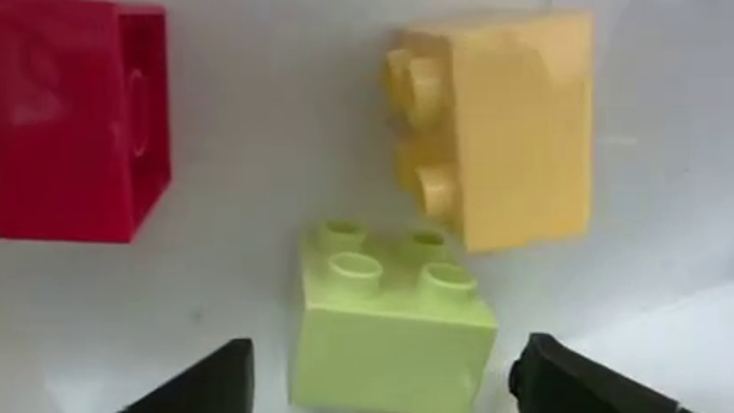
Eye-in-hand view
Question: After a left-right flip of the image, is the pink-red block @ (53, 60) to the left or right of the pale green block @ (399, 327)?
Answer: Right

Question: If the gripper ignored the item closer to the image's bottom edge, which of the pink-red block @ (53, 60) or the pale green block @ (399, 327) would it pick?
Answer: The pink-red block

Question: Fill the blank with right or left so the sentence is incorrect for the camera view: 'The gripper is not to the ___ of the pink-red block @ (53, 60).'
Answer: Right

Question: If the camera pans steadily, which direction, right or left, keeps the yellow block @ (489, 75) in view the longest?
Answer: Right

